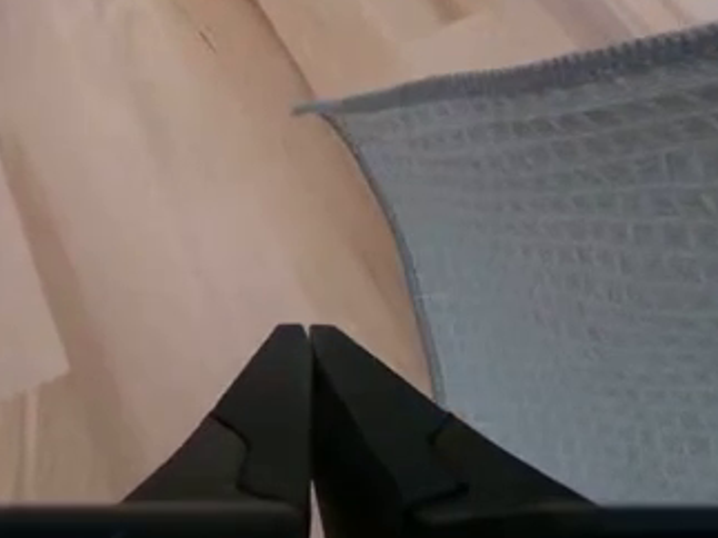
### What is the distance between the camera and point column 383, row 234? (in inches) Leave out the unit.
11.5

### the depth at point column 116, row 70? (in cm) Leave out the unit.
31.8

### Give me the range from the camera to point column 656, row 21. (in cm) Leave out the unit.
34.0

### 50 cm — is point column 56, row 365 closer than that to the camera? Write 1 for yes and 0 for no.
1

